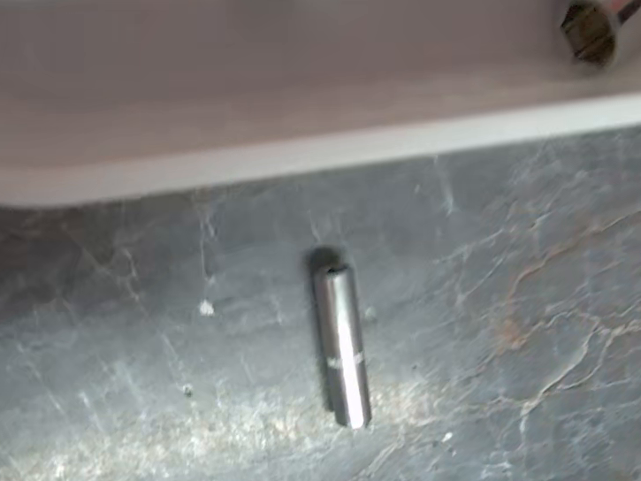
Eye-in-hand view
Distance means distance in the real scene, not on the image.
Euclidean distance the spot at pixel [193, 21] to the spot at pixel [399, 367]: 12 cm
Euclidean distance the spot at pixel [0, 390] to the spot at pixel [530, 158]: 17 cm
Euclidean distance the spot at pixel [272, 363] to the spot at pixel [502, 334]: 8 cm
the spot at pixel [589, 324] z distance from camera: 22 cm
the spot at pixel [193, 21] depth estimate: 16 cm
